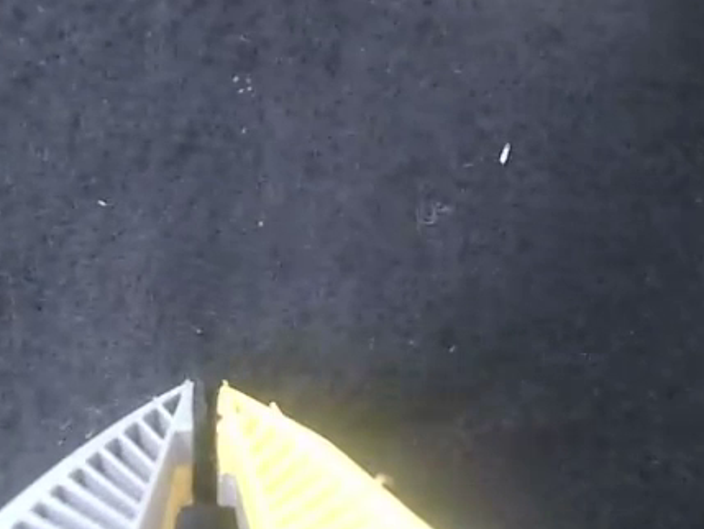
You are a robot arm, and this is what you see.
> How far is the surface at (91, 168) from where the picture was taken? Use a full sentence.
Relative to the camera, the surface at (91, 168) sits at a depth of 13.8 cm.
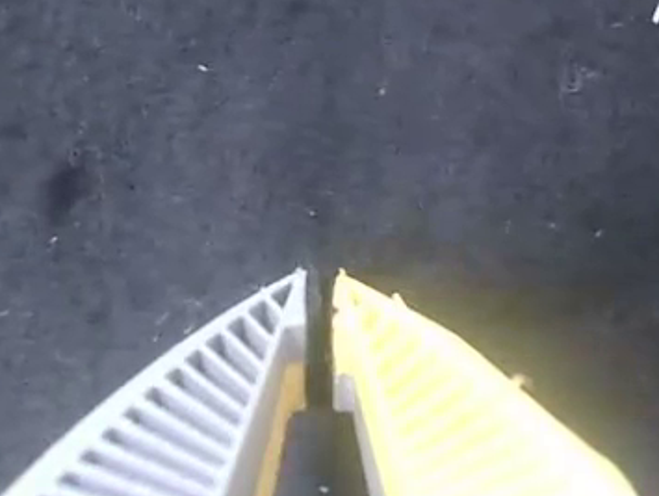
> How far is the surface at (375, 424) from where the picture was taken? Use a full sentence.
Relative to the camera, the surface at (375, 424) sits at a depth of 10.2 cm.
